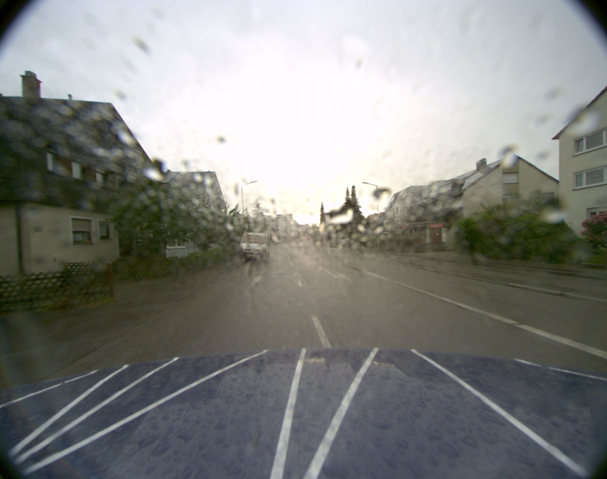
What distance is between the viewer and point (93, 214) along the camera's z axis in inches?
418

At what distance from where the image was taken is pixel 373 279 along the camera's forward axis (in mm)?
8697

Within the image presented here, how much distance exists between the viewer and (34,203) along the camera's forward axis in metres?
7.93

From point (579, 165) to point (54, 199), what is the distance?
3286 cm

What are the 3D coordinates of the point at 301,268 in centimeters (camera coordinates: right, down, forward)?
(-16, 157, 1268)

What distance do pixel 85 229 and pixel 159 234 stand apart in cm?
378

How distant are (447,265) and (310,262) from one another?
28.5 ft

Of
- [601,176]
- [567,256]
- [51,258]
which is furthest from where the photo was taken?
[601,176]

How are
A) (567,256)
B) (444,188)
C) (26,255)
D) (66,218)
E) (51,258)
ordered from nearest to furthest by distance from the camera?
1. (26,255)
2. (51,258)
3. (66,218)
4. (567,256)
5. (444,188)

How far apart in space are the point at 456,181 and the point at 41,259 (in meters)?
38.7

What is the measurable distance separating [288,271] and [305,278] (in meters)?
2.49

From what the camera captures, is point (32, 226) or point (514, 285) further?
point (514, 285)

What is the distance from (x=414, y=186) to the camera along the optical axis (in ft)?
145

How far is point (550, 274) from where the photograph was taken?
8331mm

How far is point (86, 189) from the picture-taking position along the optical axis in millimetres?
10074

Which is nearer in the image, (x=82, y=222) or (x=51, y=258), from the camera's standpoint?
(x=51, y=258)

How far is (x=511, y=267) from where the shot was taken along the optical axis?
11.6 metres

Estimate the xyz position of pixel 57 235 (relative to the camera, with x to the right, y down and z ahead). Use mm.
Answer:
(-10357, -265, 8916)

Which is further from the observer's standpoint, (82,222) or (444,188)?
(444,188)

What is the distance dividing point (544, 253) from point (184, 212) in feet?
61.2

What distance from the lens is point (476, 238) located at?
43.9 ft

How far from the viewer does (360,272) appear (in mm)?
10291

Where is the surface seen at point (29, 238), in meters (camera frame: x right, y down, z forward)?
(-10.25, -0.12, 7.94)
